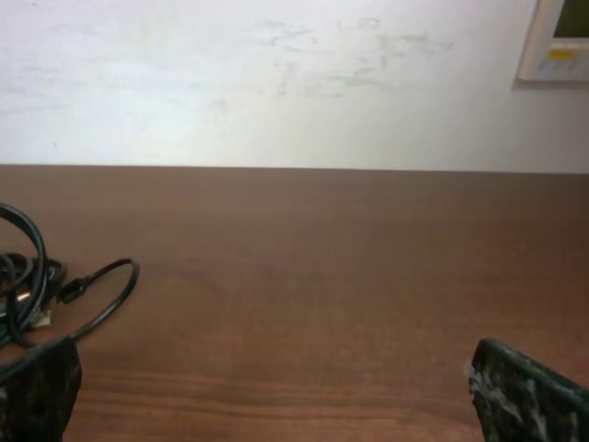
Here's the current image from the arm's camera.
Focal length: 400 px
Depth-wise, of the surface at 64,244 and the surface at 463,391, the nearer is the surface at 463,391.
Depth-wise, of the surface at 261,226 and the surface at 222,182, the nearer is the surface at 261,226.
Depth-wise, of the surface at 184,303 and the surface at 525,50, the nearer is the surface at 184,303.
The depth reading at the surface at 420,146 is 0.63 m.
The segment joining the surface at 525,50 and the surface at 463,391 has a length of 0.49 m.
